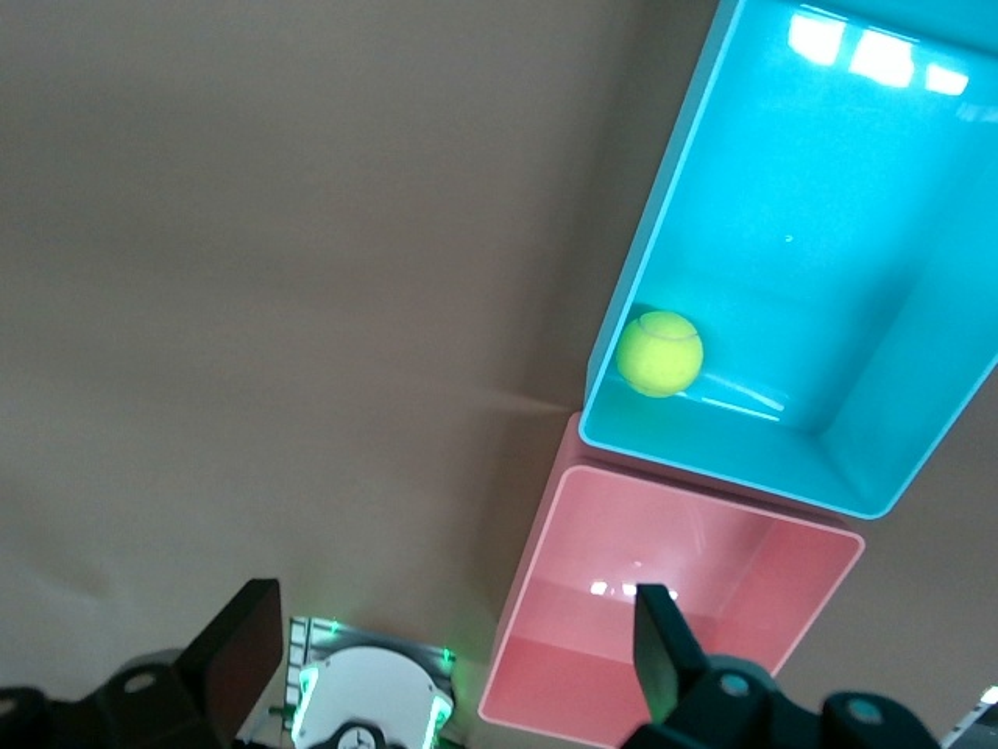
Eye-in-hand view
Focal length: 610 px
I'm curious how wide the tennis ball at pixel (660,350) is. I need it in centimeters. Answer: Approximately 6.4 cm.
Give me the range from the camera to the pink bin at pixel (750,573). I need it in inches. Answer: Approximately 23.2 in.
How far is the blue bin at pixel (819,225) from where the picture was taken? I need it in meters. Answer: Approximately 0.450 m.
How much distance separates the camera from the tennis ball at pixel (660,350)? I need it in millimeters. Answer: Approximately 451 mm.
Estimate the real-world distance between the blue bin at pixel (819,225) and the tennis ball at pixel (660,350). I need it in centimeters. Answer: Approximately 15.3 cm.
